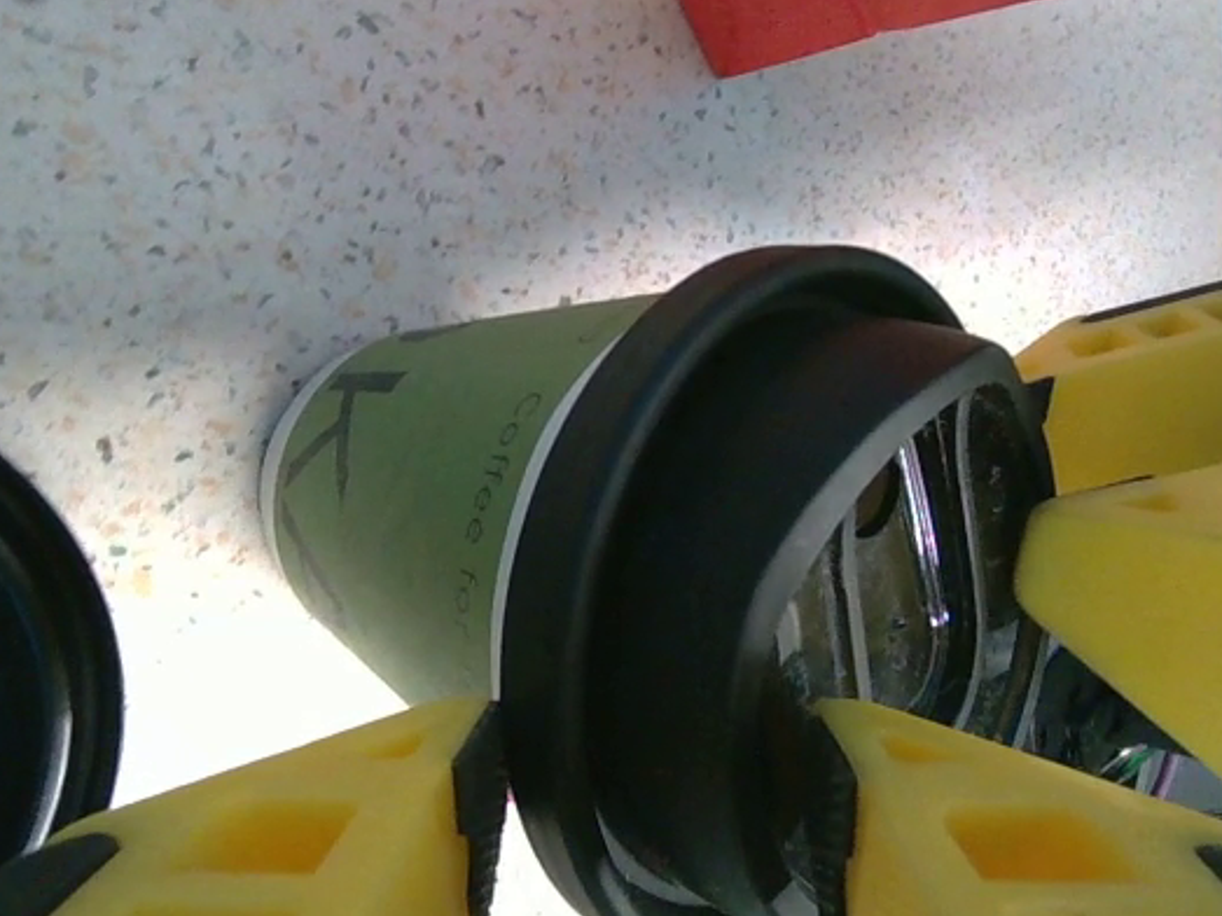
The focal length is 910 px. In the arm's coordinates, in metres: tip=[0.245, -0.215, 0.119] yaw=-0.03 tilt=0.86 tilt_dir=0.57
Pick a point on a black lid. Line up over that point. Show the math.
Black lid: at (8, 690)
Spot straight below the gripper: (650, 744)
Error right in the image ≈ -0.046 m
Error up in the image ≈ 0.000 m
Image right, in the arm's axes = (cos(yaw), sin(yaw)) = (cos(-0.03), sin(-0.03)) = (1.000, -0.030)
Image up, in the arm's axes = (-sin(yaw), cos(yaw)) = (0.030, 1.000)
Move = error right × image right + error up × image up = -0.046 × (1.000, -0.030) + 0.000 × (0.030, 1.000) = (-0.046, 0.001) m
Goal = tip + move = (0.245, -0.215) + (-0.046, 0.001) = (0.199, -0.214) m
Distance to move = √((-0.046)² + 0.001²) = 0.046 m
Already lined up (within 0.02 m)? 0.046 ≥ 0.02, so no
